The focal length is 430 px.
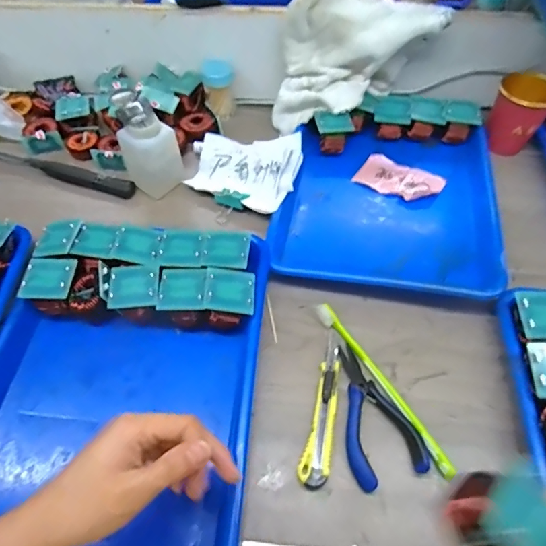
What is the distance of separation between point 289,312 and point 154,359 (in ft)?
0.475

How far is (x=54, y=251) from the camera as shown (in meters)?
0.444

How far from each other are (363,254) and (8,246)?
1.319 feet

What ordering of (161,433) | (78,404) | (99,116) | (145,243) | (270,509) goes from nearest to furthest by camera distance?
(161,433) < (270,509) < (78,404) < (145,243) < (99,116)

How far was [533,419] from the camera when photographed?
36.0 centimetres

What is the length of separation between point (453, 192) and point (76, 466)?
19.96 inches

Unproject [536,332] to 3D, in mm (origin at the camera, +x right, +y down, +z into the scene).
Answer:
(237, 54, 391)

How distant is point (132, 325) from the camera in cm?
44.5

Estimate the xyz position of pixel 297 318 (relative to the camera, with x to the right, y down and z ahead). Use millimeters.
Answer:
(26, 48, 447)

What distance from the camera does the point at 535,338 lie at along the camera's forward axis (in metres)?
0.390

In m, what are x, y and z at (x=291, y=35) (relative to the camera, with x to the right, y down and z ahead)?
(0.025, -0.314, 0.569)

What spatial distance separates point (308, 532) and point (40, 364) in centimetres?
29.2

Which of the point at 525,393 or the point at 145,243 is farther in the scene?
the point at 145,243

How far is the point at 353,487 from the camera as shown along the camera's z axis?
35.7 centimetres

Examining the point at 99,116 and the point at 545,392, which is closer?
the point at 545,392

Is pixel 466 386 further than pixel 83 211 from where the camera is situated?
No

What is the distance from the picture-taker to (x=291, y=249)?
506mm

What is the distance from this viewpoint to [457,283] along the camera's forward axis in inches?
18.36

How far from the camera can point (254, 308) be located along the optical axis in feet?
1.351

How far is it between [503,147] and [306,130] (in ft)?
0.889

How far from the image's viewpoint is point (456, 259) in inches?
19.25

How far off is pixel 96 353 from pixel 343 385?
0.246 metres

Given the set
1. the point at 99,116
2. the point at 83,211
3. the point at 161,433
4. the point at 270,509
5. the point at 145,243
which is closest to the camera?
the point at 161,433
